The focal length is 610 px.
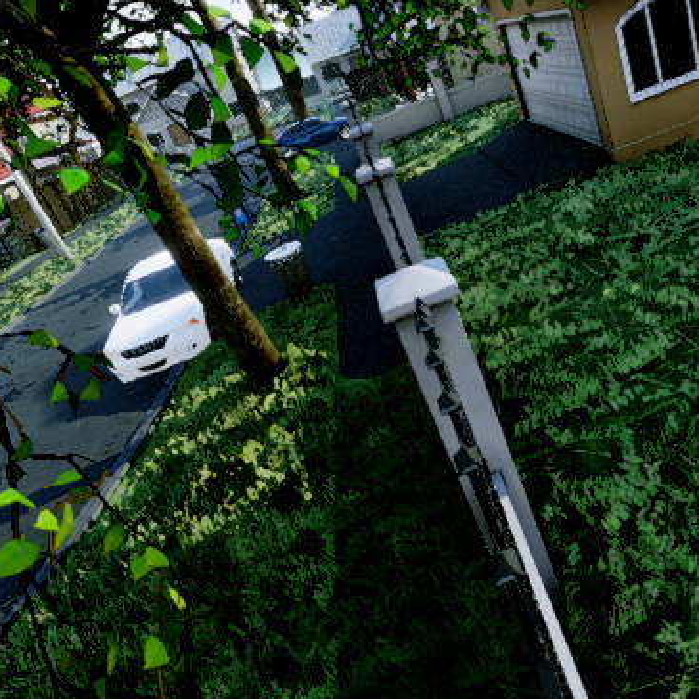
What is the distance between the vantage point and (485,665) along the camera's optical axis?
13.8 feet

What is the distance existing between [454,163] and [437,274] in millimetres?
13220

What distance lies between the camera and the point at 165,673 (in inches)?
200

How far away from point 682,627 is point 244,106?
17.9 m

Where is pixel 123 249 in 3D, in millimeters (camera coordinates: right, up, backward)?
(-8054, 3812, -23631)

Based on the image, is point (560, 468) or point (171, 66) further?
point (171, 66)

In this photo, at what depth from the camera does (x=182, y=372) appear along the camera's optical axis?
10907 mm

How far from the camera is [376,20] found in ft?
18.4

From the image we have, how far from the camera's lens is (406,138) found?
2159cm

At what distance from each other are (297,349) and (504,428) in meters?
4.17

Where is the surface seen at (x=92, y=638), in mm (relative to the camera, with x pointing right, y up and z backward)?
(-2219, -2525, -6297)

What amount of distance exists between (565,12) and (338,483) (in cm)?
880

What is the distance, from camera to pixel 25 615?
672cm

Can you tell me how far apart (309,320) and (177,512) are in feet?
12.9

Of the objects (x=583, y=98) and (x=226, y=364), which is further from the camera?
(x=583, y=98)

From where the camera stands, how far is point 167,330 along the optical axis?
35.0 feet

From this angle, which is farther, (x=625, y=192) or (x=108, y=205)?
(x=108, y=205)

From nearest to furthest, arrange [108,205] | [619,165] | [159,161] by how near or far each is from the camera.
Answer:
[159,161] → [619,165] → [108,205]

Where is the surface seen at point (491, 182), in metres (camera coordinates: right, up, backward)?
(3.12, 3.67, -12.77)

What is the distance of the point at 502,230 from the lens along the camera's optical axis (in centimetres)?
971

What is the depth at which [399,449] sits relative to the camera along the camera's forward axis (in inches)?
262

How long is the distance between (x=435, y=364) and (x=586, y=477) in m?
4.01

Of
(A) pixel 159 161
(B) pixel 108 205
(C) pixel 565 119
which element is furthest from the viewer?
(B) pixel 108 205
